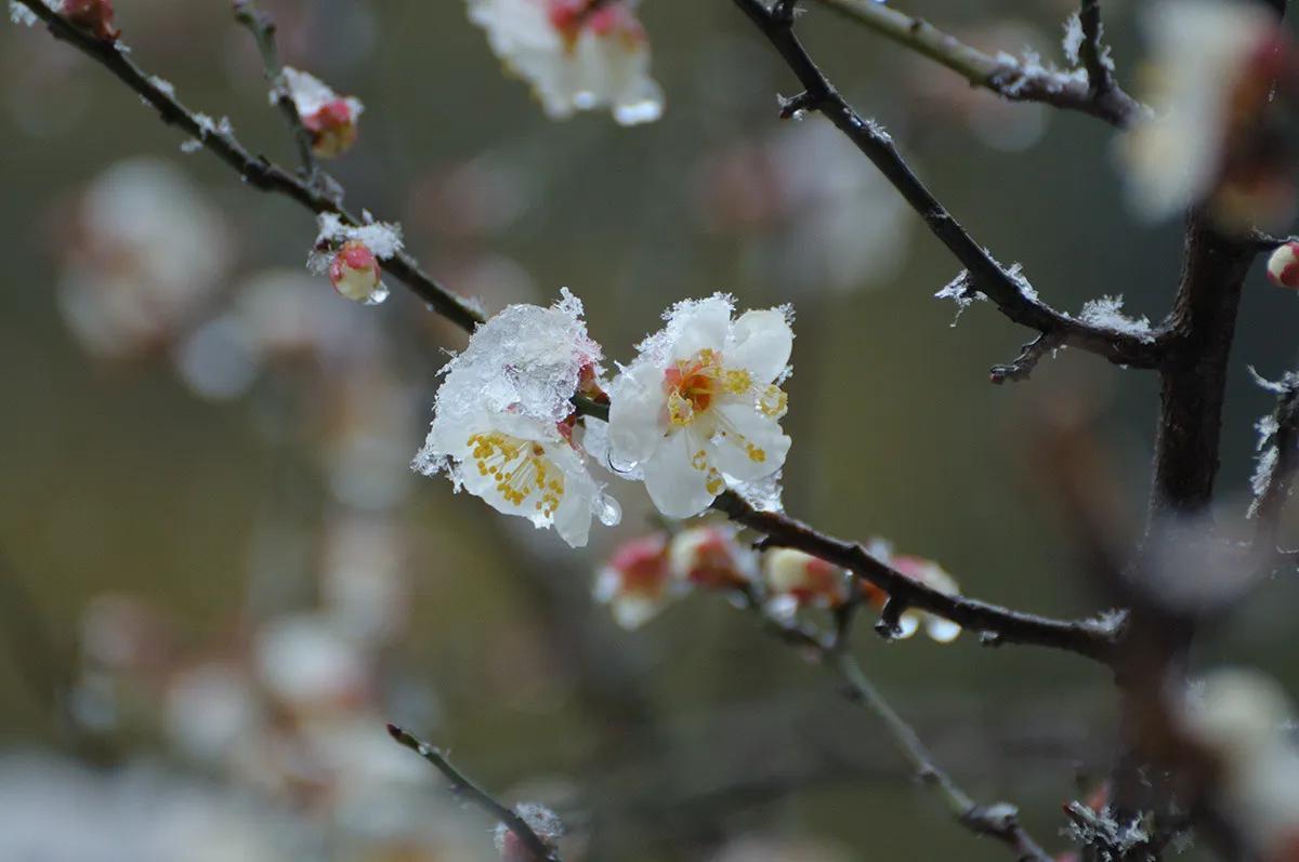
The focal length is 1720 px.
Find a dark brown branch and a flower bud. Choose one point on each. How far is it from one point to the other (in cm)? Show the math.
Dark brown branch: at (931, 597), depth ≈ 20.1 cm
Flower bud: at (803, 581), depth ≈ 23.3 cm
Offset in the image plane ≈ 1.2 cm
Depth offset = 23.3 − 20.1 = 3.2 cm
Distance = √(offset in the image plane² + depth offset²) = √(1.2² + 3.2²) = 3.4 cm
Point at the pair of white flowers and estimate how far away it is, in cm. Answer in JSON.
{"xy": [648, 427], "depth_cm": 19.7}
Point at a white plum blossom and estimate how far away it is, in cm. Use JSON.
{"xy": [521, 420], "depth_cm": 19.6}
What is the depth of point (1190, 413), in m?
0.20
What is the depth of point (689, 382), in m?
0.21
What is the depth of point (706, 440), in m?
0.20
